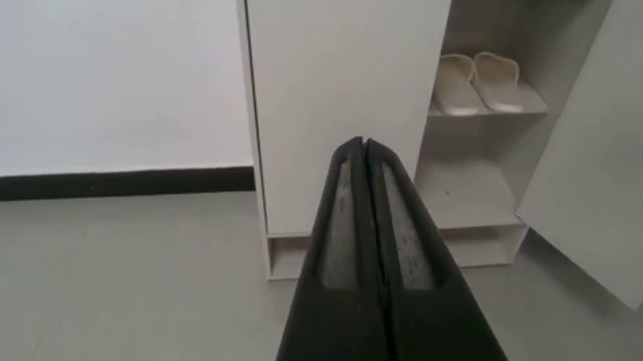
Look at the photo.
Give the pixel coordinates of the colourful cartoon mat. I don't see any colourful cartoon mat in this image.
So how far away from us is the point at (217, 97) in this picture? 95.9 cm
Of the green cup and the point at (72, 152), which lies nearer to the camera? This image doesn't seem to have a green cup in it.
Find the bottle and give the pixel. This image doesn't seem to have a bottle in it.
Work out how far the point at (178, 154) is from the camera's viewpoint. 105.1 cm
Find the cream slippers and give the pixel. (479, 80)
